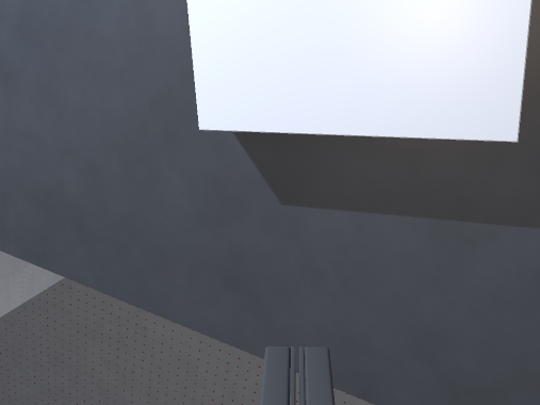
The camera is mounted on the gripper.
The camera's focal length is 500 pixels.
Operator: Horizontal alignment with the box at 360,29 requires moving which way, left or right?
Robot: Going by the photo, right.
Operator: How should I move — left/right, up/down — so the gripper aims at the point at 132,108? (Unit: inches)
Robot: Move 6.4 inches to the left and 0.4 inches up.
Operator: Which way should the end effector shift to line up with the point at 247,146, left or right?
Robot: My answer: left.
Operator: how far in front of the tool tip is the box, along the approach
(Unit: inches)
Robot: About 10.4 inches along the axis.
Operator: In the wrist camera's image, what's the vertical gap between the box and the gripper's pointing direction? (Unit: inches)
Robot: 3.4 inches up.
